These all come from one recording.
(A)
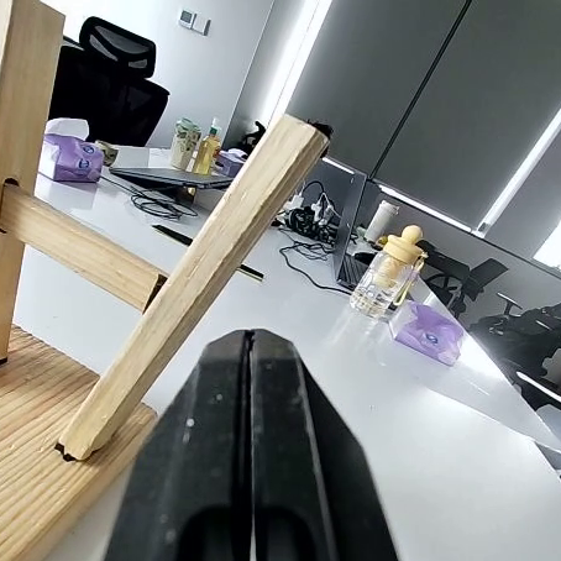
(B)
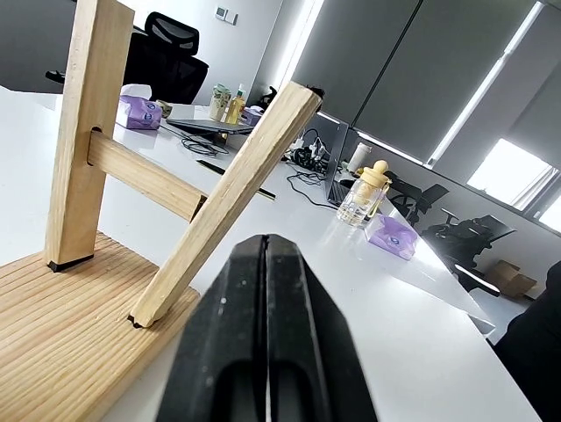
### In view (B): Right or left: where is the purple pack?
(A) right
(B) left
A

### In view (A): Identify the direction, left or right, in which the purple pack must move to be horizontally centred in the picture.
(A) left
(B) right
A

